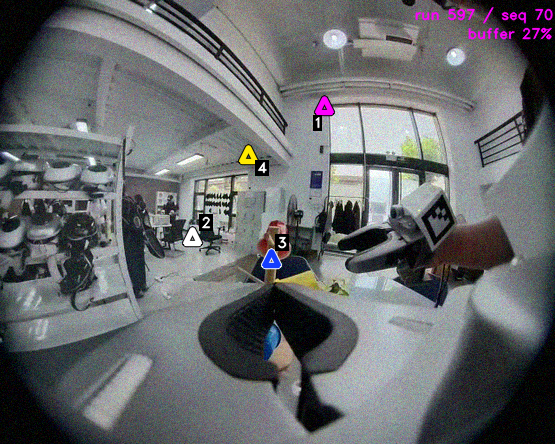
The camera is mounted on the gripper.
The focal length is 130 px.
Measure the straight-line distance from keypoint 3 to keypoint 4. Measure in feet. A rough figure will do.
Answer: 13
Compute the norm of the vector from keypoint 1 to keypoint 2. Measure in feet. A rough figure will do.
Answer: 21
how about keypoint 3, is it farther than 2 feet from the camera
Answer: nope
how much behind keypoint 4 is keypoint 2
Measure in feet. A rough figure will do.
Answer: 4
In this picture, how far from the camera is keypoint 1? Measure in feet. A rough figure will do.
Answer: 10
